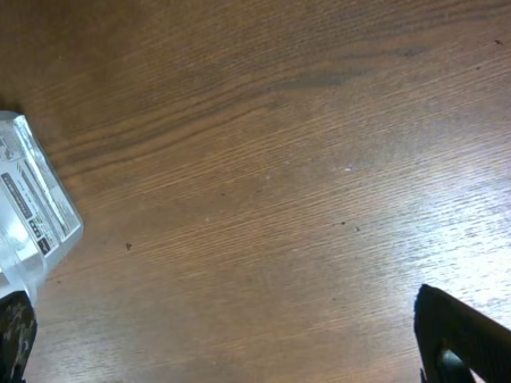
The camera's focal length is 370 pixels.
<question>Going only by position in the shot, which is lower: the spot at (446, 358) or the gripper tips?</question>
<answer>the spot at (446, 358)</answer>
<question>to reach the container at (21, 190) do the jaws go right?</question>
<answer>no</answer>
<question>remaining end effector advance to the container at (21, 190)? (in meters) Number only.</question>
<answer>0.13</answer>
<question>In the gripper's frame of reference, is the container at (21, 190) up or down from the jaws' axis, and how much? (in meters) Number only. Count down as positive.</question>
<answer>0.03</answer>
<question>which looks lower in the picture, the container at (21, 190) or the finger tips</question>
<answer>the finger tips</answer>
